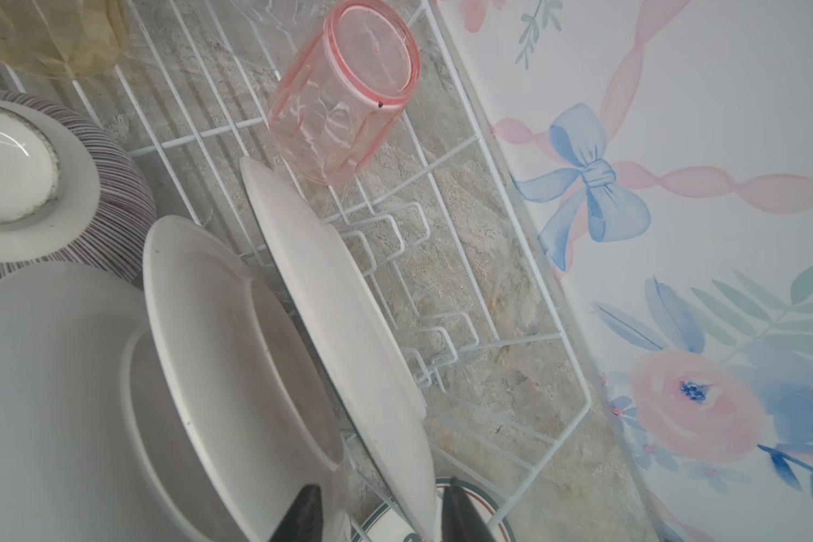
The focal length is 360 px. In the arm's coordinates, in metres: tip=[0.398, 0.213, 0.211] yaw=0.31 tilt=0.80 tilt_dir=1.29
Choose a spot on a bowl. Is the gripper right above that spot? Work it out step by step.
Bowl: pixel (1, 197)
Spot straight below the gripper: (242, 417)
Offset right in the image ≈ -0.115 m
Offset up in the image ≈ 0.100 m
Image right, in the arm's axes = (cos(yaw), sin(yaw)) = (cos(0.31), sin(0.31)) = (0.952, 0.305)
Image up, in the arm's axes = (-sin(yaw), cos(yaw)) = (-0.305, 0.952)
Move = offset right · image right + offset up · image up = -0.115 · (0.952, 0.305) + 0.100 · (-0.305, 0.952) = (-0.140, 0.060) m
Goal = tip + move = (0.398, 0.213) + (-0.140, 0.060) = (0.258, 0.273) m
Length of the move = √((-0.140)² + 0.060²) = 0.152 m
Lined up (within 0.02 m)? 0.152 ≥ 0.02, so no
